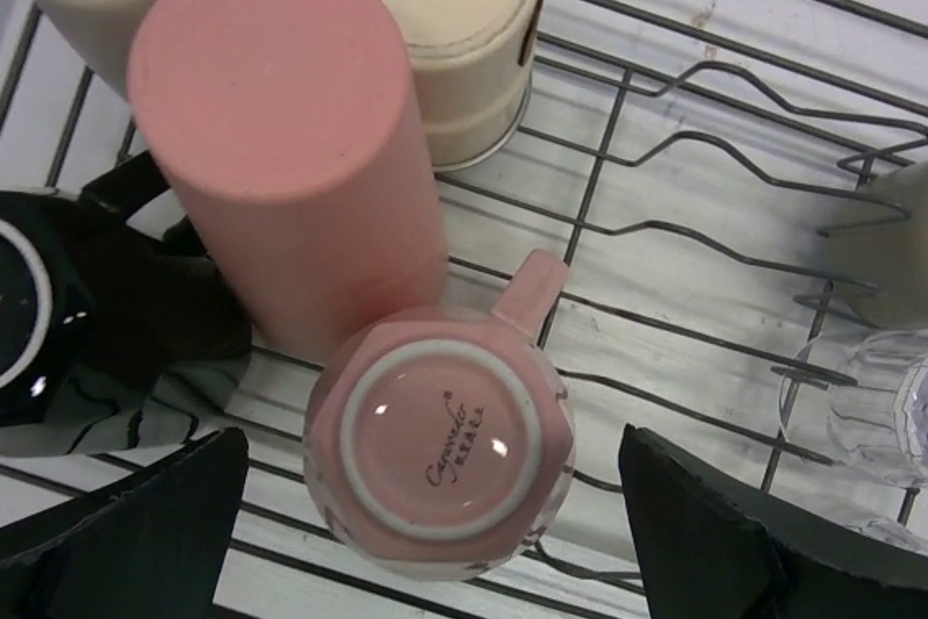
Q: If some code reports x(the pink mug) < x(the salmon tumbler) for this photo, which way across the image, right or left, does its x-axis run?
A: left
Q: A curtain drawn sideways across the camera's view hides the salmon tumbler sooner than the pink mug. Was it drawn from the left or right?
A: left
